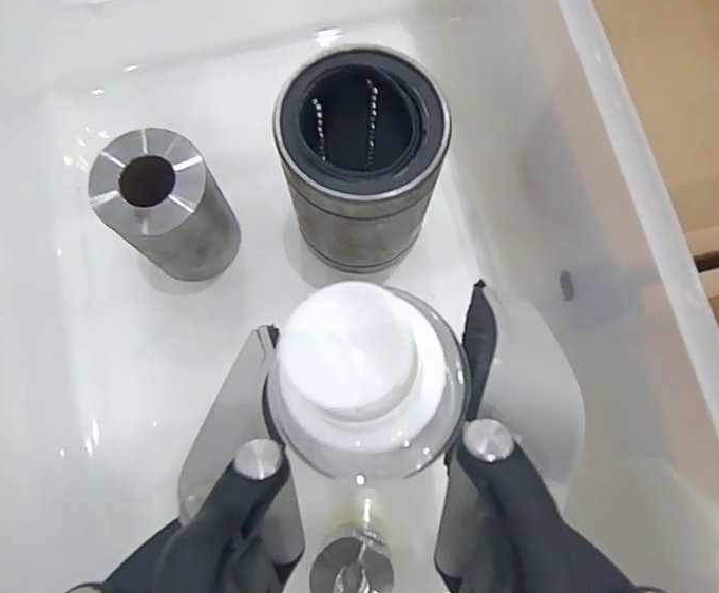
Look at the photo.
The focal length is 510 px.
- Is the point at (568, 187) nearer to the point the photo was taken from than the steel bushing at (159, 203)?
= yes
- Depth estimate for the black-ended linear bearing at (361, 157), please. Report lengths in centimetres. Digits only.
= 18.4
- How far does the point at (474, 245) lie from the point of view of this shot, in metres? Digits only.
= 0.214
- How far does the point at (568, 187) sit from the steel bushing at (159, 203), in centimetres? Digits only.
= 13.1
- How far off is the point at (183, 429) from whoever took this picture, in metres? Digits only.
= 0.198
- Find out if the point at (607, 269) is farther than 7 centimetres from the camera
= yes
